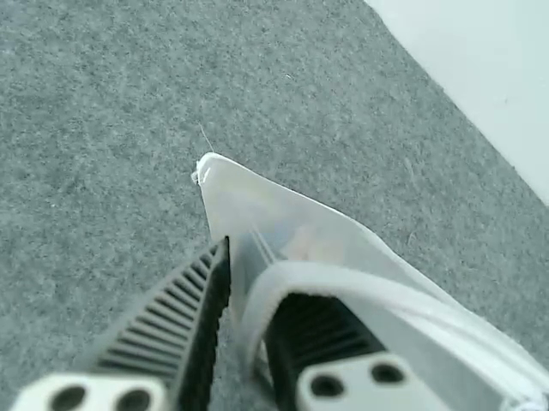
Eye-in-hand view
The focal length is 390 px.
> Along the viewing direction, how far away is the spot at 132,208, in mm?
The spot at 132,208 sits about 262 mm away.
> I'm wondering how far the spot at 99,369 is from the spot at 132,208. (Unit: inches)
The distance is about 8 in.
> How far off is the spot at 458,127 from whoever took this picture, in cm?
42 cm.
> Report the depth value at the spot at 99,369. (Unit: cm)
It's roughly 8 cm from the lens.
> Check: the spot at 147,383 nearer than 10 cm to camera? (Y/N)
Y
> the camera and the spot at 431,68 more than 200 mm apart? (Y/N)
Y
